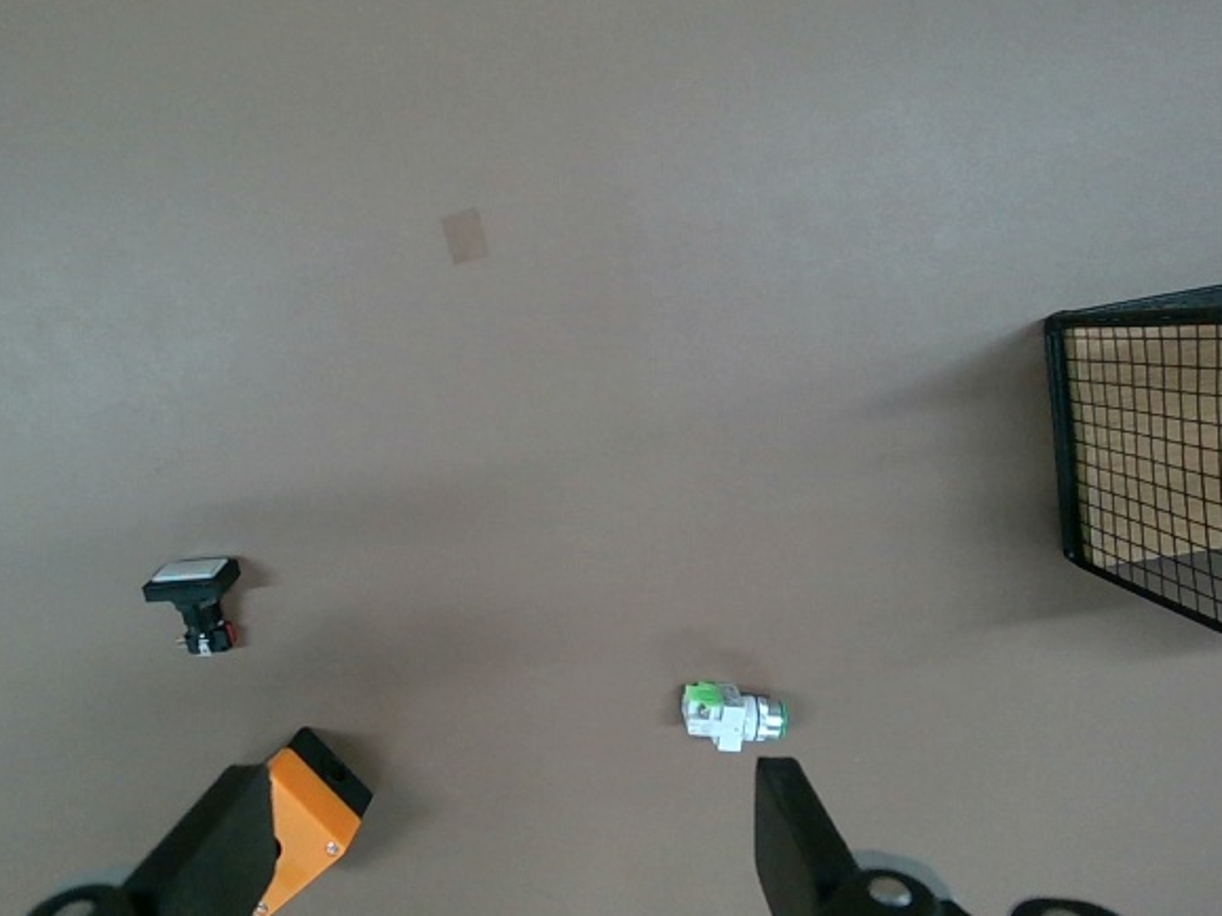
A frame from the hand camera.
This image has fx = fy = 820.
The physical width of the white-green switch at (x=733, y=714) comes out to 4.0 centimeters.
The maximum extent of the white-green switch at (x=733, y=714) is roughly 6.7 centimeters.
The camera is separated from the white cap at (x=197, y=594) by 50.9 centimeters.
